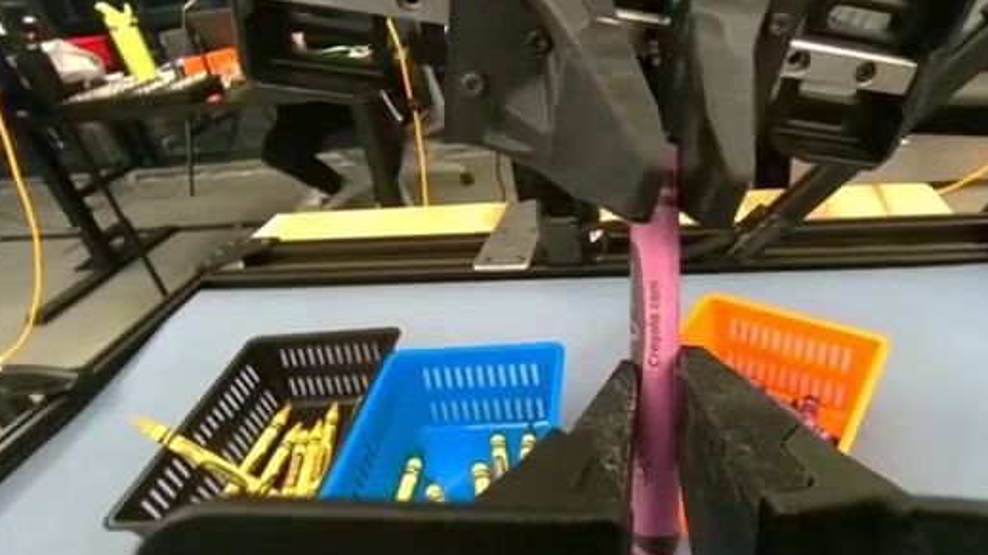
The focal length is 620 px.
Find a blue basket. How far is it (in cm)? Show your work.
Pixel: (454, 395)
Endpoints: (442, 349), (442, 485)
Span in pixels = 485 - 349 = 136 px
Physical span: about 8.1 cm
Distance from the camera = focal length * physical span / span in pixels = 620 * 8.1 / 136 = 36.9 cm
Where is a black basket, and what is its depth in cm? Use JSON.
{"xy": [309, 370], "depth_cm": 43.5}
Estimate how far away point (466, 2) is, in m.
0.133
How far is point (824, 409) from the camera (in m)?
0.380
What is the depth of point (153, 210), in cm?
307.0
